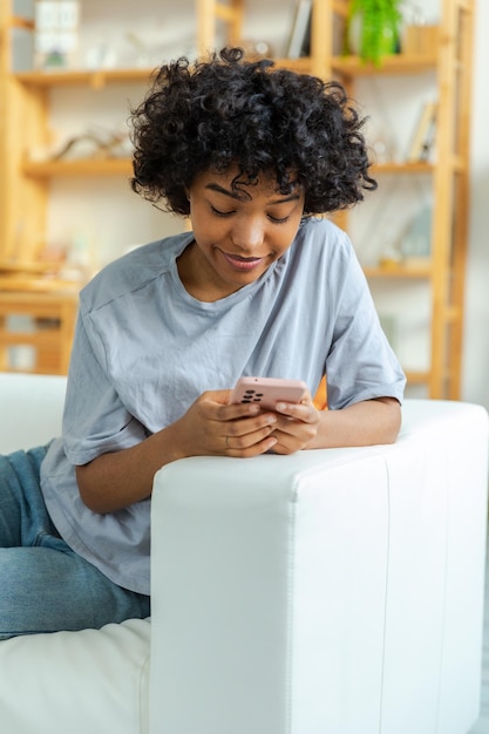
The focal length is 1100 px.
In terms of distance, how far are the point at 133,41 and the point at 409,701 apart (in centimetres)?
364

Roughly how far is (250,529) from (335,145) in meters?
0.53

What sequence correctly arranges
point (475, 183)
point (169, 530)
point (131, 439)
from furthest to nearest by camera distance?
point (475, 183), point (131, 439), point (169, 530)

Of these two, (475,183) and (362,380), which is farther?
(475,183)

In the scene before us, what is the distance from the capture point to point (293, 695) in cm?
118

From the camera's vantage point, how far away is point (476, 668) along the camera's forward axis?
180 centimetres

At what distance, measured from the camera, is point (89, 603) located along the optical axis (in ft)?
4.80

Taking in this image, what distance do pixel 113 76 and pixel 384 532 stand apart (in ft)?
11.4

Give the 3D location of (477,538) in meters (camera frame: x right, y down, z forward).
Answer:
(0.37, 0.27, 1.75)

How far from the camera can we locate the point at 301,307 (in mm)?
1515

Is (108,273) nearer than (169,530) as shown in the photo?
No

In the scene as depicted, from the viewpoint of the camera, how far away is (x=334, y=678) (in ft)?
4.11

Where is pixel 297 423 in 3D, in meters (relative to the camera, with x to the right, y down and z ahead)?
(0.06, 0.07, 1.29)

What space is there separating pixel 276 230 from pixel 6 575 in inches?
22.4

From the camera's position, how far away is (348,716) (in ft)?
4.24

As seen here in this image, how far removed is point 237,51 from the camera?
4.90 ft

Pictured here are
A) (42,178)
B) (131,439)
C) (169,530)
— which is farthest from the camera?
(42,178)

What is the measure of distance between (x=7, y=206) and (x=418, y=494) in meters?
3.53

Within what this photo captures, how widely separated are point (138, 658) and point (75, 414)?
0.35 m

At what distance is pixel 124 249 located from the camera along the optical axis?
470 centimetres

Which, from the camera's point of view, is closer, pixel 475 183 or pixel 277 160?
pixel 277 160

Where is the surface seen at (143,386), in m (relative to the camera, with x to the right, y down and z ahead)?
(-0.13, 0.03, 1.45)

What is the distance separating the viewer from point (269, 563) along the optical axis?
1.18 meters
